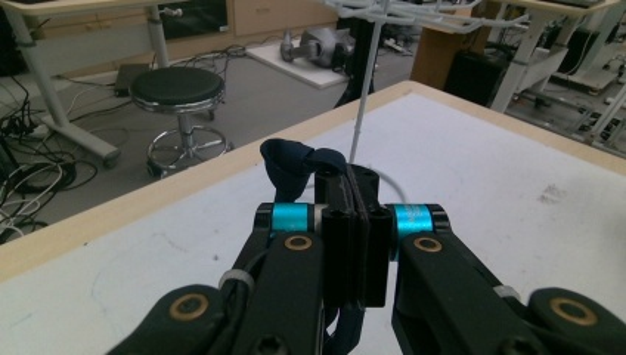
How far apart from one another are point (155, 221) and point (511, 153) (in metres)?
0.504

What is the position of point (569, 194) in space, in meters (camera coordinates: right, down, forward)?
(0.340, 0.022, 0.422)

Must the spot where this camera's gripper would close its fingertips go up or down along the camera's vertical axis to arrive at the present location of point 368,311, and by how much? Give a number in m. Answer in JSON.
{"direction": "down", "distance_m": 0.104}

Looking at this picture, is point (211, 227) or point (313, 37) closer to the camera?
point (211, 227)

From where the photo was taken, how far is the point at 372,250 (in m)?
0.083

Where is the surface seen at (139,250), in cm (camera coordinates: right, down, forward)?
(-16.1, 6.8, 29.5)

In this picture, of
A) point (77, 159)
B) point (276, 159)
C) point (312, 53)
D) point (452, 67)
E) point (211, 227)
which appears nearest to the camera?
point (276, 159)

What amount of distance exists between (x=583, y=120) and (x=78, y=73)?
315.4cm

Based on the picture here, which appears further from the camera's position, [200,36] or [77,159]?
[200,36]

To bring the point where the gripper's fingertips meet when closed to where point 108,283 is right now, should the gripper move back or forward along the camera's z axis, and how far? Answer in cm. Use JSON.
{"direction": "forward", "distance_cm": 15.4}

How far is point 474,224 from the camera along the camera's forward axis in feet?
1.190

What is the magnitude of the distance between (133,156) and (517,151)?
1474mm

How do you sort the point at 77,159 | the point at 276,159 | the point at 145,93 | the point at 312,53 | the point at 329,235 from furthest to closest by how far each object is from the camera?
the point at 312,53 → the point at 77,159 → the point at 145,93 → the point at 276,159 → the point at 329,235

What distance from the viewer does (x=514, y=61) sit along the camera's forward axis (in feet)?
5.827

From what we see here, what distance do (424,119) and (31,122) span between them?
1838mm

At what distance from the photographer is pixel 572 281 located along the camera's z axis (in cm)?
31.0

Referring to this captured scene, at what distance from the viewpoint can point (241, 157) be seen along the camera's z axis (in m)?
0.457

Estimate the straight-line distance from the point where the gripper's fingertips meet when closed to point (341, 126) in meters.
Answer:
0.413

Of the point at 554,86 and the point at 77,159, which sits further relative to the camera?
the point at 554,86

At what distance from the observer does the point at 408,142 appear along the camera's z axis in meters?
0.494

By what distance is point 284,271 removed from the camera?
0.062 metres

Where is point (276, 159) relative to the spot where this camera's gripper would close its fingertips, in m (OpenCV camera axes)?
(-0.024, -0.015, 0.013)

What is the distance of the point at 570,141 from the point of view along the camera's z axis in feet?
1.918

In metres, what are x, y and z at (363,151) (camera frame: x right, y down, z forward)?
(0.073, -0.037, 0.463)

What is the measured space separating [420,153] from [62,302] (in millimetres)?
439

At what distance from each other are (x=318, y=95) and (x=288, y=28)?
97.9 cm

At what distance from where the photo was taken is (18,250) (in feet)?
1.002
